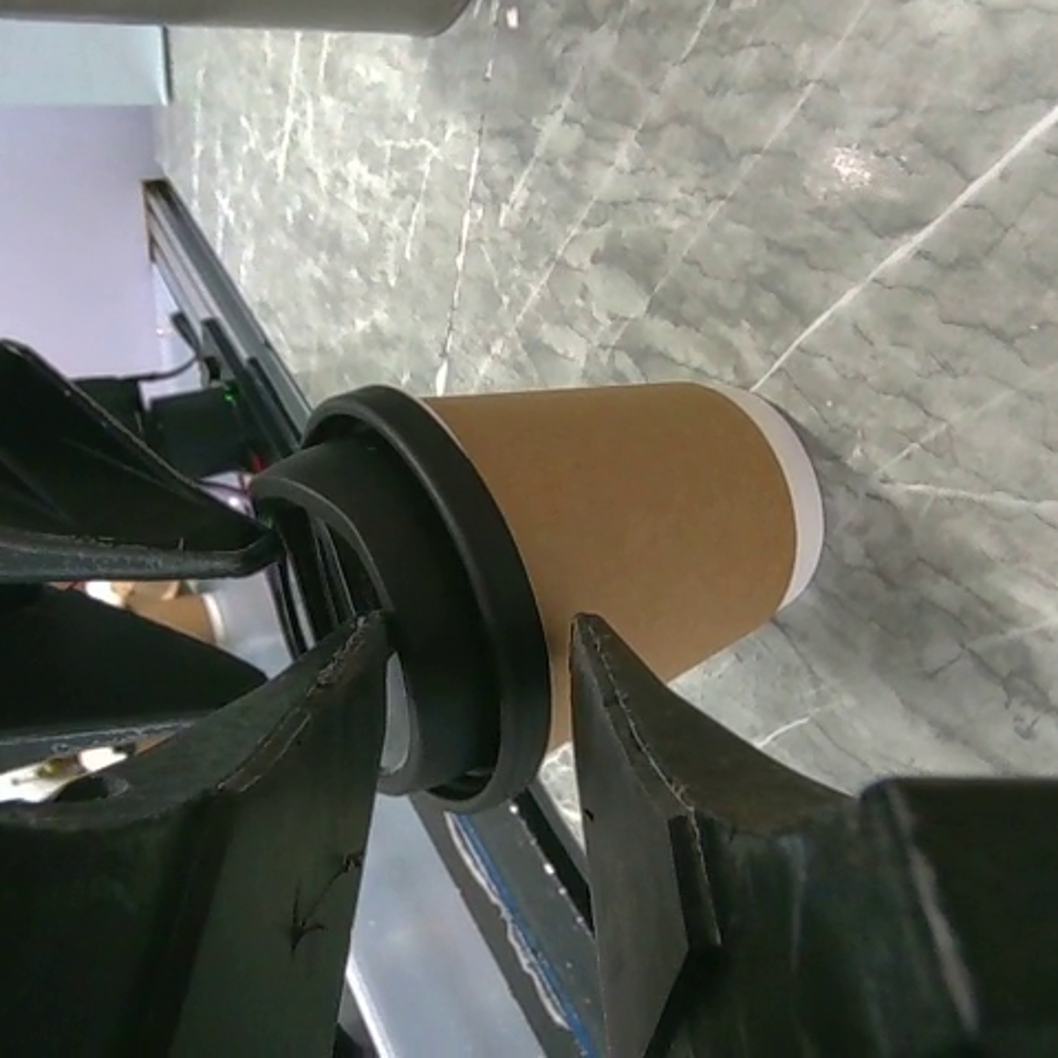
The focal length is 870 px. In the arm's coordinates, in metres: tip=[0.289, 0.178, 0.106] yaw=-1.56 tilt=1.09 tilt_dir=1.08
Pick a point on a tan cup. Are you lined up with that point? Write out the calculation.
Tan cup: pixel (660, 505)
Spot straight below the gripper: (477, 631)
Gap right in the image ≈ -0.004 m
Gap up in the image ≈ 0.013 m
Image right, in the arm's axes = (cos(yaw), sin(yaw)) = (cos(-1.56), sin(-1.56)) = (0.011, -1.000)
Image up, in the arm's axes = (-sin(yaw), cos(yaw)) = (1.000, 0.011)
Move = gap right × image right + gap up × image up = -0.004 × (0.011, -1.000) + 0.013 × (1.000, 0.011) = (0.013, 0.004) m
New position = tip + move = (0.289, 0.178) + (0.013, 0.004) = (0.302, 0.182) m
Distance to move = √(0.013² + 0.004²) = 0.014 m
Lined up (within 0.02 m)? 0.014 < 0.02, so yes
